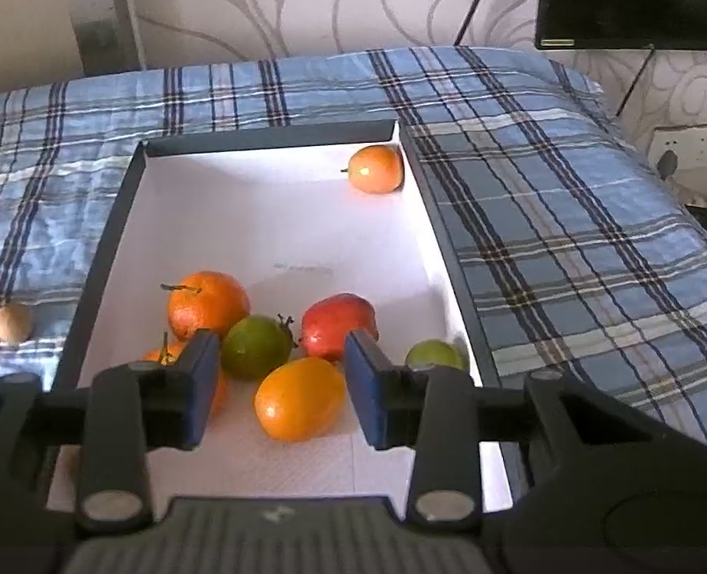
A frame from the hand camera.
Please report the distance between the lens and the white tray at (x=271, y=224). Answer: Around 336 millimetres.
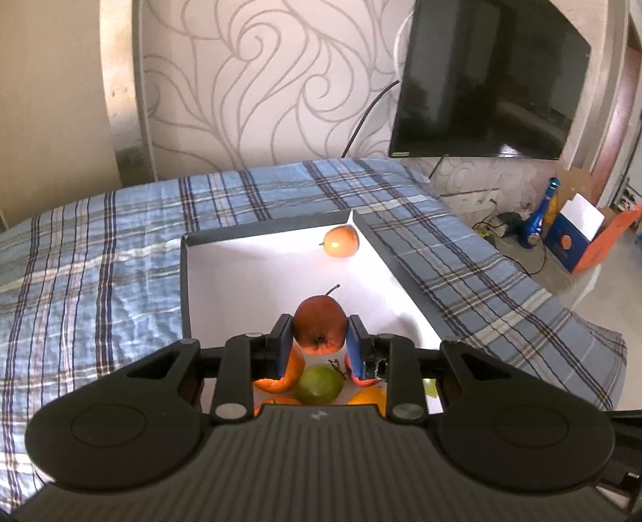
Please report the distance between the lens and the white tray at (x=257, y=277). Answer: Around 269 millimetres.
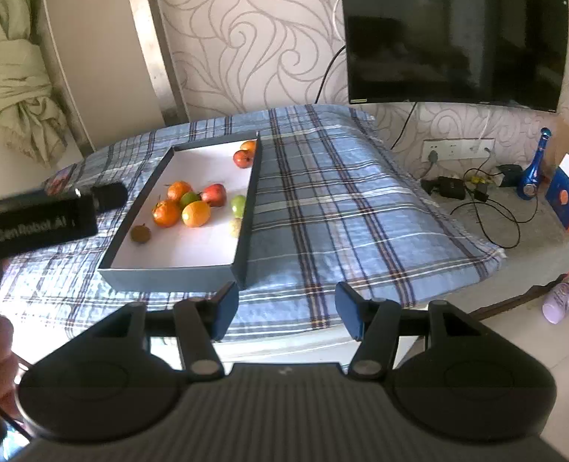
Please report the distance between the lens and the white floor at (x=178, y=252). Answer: Around 325 millimetres.
